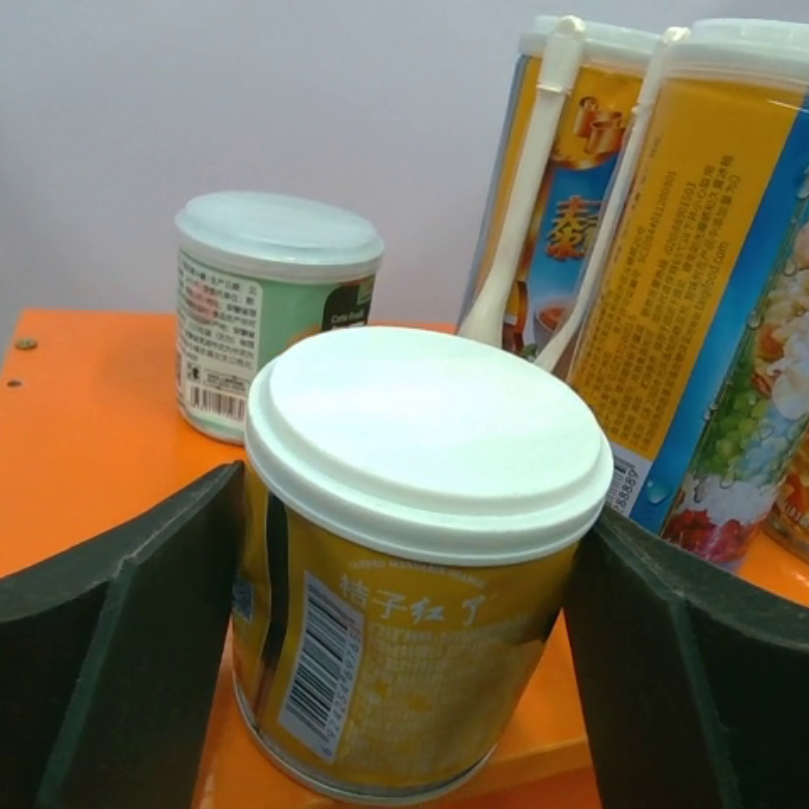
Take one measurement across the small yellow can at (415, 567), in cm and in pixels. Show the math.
True size ≈ 5.4 cm
Edges: (243, 556), (566, 577)
Size in the image = √((566 - 243)² + (577 - 556)²) = 324 px
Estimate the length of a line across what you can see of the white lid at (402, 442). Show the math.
True size ≈ 6.0 cm
Edges: (247, 418), (610, 474)
Size in the image = √((610 - 247)² + (474 - 418)²) = 367 px
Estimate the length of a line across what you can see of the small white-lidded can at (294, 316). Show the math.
True size ≈ 6.2 cm
Edges: (177, 318), (367, 316)
Size in the image = √((367 - 177)² + (318 - 316)²) = 190 px
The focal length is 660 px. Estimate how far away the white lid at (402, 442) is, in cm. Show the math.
Distance from the camera = focal length · true size / size in the image = 660 · 6.0 / 367 = 10.8 cm
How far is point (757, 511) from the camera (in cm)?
16.1
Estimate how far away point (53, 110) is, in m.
0.42
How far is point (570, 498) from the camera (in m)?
0.10
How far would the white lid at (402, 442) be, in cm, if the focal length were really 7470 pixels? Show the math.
Distance from the camera = focal length · true size / size in the image = 7470 · 6.0 / 367 = 122.1 cm
